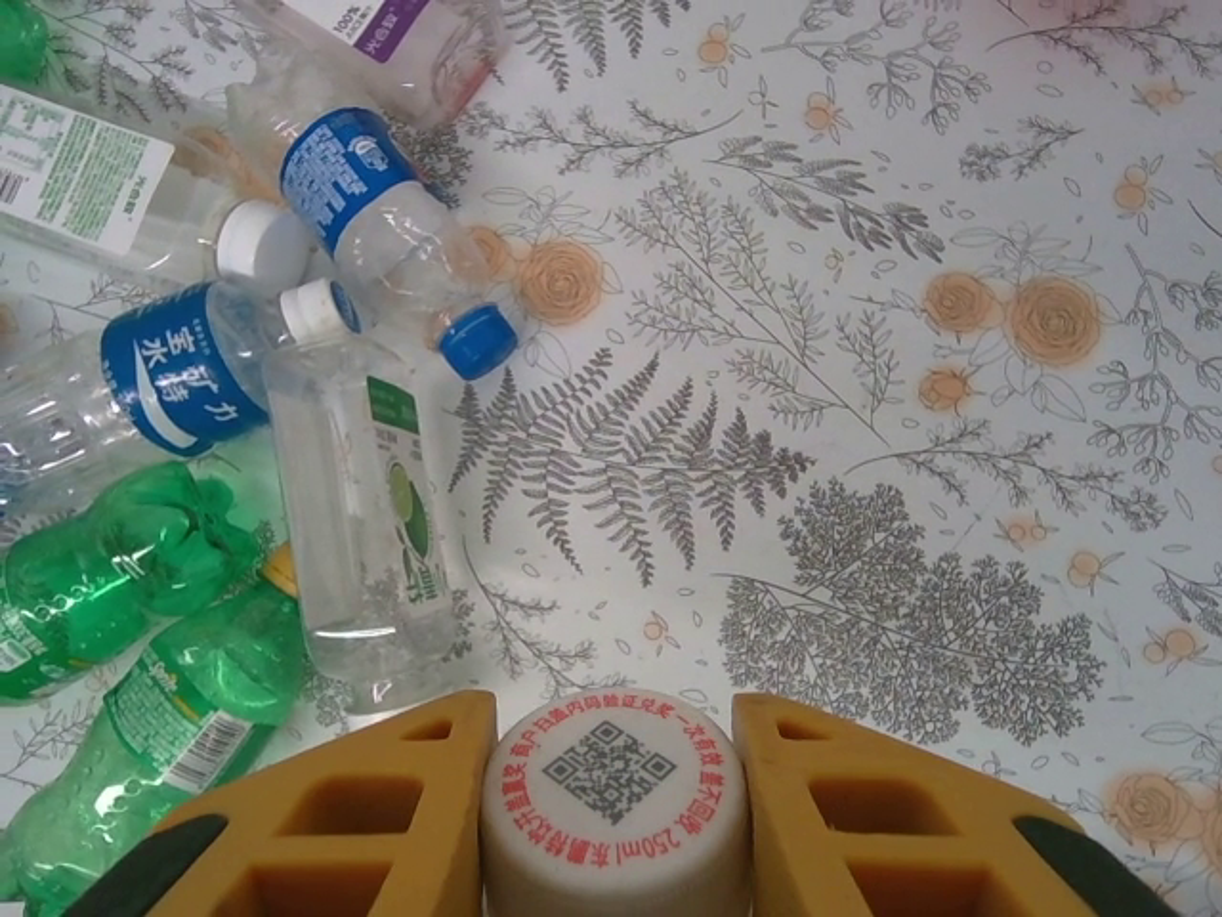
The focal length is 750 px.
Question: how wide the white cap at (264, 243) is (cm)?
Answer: 3.8cm

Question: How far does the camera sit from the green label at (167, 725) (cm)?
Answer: 27.6cm

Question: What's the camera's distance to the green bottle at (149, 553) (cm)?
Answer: 29.0cm

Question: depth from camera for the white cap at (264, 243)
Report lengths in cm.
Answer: 31.2cm

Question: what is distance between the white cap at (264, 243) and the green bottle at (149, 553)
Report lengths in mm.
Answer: 133mm

